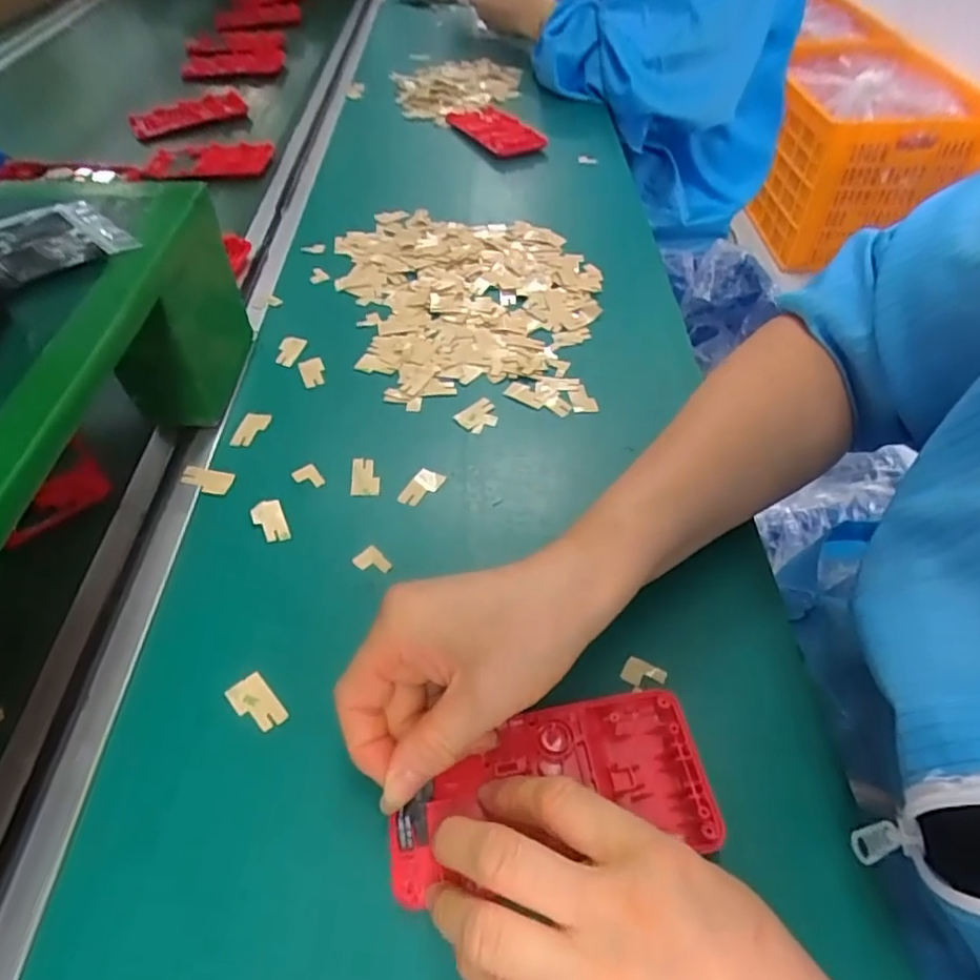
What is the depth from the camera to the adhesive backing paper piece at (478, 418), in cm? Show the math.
Edge pixels: (458, 424), (492, 403)
Actual size across the view ~ 2.5 cm
Apparent size = sqrt((492 - 458)**2 + (424 - 403)**2) = 40 px
Focal length ~ 640 px
Distance = focal length * actual size / apparent size = 640 * 2.5 / 40 = 40.0 cm
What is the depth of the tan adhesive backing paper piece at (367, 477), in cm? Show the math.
Edge pixels: (364, 458), (364, 496)
Actual size across the view ~ 2.2 cm
Apparent size = 496 - 458 = 38 px
Distance = focal length * actual size / apparent size = 640 * 2.2 / 38 = 37.1 cm
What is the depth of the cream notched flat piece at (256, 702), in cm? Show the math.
Edge pixels: (239, 680), (273, 728)
Actual size across the view ~ 2.5 cm
Apparent size = sqrt((273 - 239)**2 + (728 - 680)**2) = 59 px
Distance = focal length * actual size / apparent size = 640 * 2.5 / 59 = 27.1 cm
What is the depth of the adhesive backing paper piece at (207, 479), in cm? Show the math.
Edge pixels: (181, 476), (232, 486)
Actual size across the view ~ 2.9 cm
Apparent size = sqrt((232 - 181)**2 + (486 - 476)**2) = 52 px
Distance = focal length * actual size / apparent size = 640 * 2.9 / 52 = 35.7 cm
